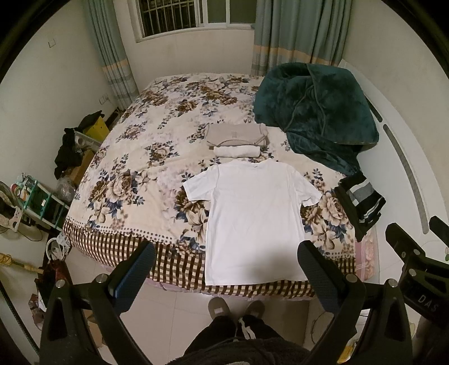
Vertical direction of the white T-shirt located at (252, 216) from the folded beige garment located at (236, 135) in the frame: down
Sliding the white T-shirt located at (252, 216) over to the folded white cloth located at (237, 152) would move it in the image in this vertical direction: up.
